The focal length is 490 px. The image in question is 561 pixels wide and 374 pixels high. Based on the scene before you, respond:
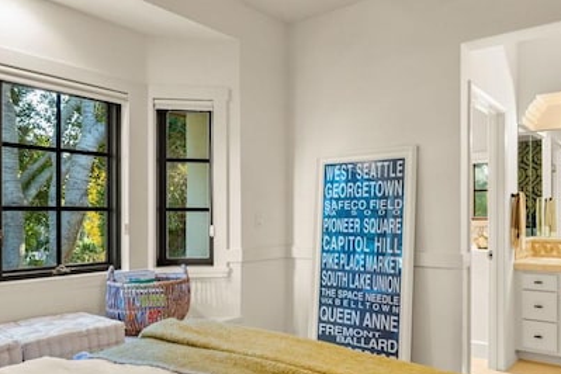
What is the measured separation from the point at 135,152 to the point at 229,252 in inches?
36.0

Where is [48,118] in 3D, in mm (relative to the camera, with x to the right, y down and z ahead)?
(-1362, -398, 3114)

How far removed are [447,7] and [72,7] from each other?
7.36 ft

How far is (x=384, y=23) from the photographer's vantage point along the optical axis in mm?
3279

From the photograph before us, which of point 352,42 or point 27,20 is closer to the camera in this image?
point 27,20

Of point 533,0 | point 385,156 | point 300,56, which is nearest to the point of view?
point 533,0

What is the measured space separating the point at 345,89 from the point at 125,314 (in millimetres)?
2042

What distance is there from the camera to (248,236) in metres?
3.48

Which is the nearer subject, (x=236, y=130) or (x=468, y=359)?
(x=468, y=359)

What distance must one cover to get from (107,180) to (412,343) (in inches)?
88.4

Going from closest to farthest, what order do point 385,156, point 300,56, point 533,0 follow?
point 533,0, point 385,156, point 300,56

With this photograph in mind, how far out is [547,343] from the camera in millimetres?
3642

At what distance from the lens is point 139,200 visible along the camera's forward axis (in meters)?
3.41

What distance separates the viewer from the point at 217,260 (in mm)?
3467

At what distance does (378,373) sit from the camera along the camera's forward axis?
1.56m

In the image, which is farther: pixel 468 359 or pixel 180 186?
pixel 180 186

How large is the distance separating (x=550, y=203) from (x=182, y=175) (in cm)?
313

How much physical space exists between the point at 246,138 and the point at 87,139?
1.01 m

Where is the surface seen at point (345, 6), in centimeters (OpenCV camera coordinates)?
(46, -127, 349)

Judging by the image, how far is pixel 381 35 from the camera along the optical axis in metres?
3.29

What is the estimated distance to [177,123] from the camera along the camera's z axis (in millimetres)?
3608

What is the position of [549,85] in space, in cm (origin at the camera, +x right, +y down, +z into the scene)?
(226, -86, 396)

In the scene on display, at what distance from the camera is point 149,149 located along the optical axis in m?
3.48
